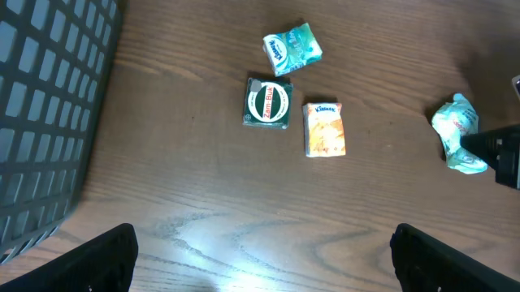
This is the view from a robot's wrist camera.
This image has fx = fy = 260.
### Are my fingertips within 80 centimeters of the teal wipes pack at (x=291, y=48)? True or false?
true

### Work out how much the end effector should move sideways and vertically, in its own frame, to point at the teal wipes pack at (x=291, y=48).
3.9 centimeters to the right; 3.5 centimeters up

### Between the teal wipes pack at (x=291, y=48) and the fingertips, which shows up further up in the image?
the teal wipes pack at (x=291, y=48)

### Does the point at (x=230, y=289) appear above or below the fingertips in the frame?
below

